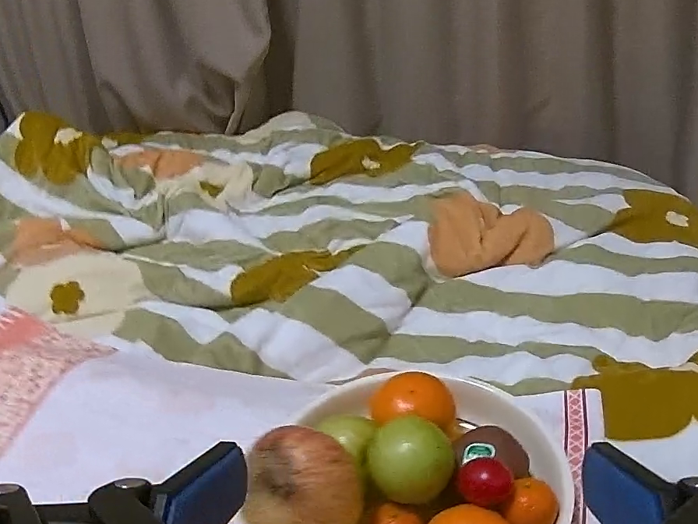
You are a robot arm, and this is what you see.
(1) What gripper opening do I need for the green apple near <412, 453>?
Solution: 51 mm
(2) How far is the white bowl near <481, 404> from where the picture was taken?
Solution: 422 mm
